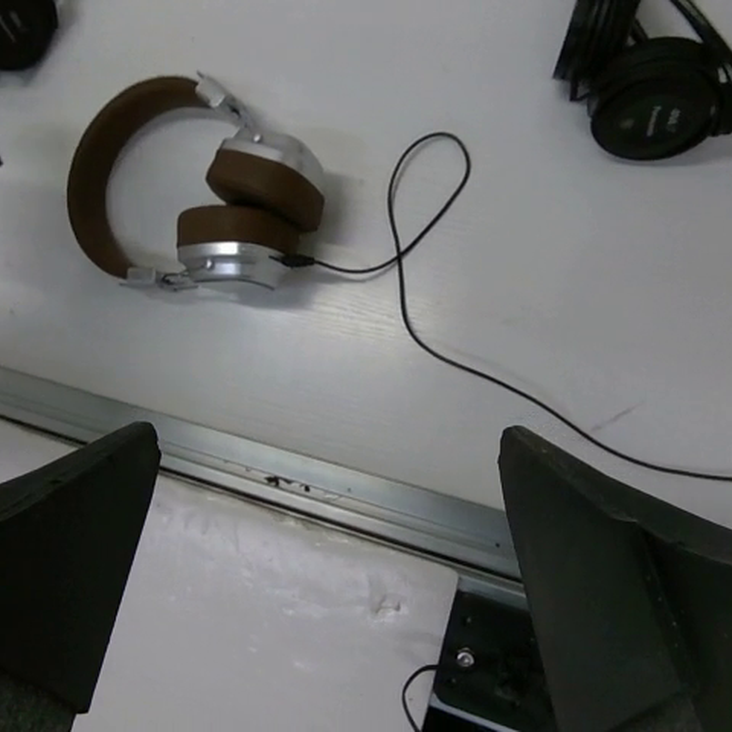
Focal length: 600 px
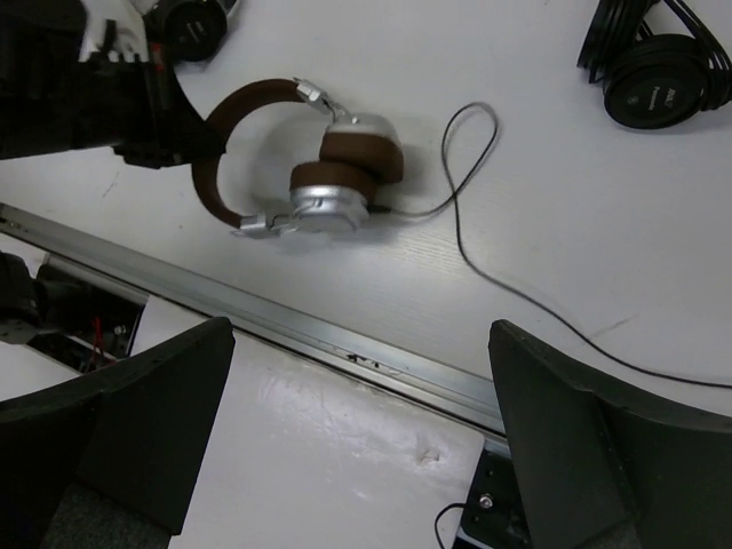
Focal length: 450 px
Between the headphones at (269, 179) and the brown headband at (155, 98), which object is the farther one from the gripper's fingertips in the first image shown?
brown headband
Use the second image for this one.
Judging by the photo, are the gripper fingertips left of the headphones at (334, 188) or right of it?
right
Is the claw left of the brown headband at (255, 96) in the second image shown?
no
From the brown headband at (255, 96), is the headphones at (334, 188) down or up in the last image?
down
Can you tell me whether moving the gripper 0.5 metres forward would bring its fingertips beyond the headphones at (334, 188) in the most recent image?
yes
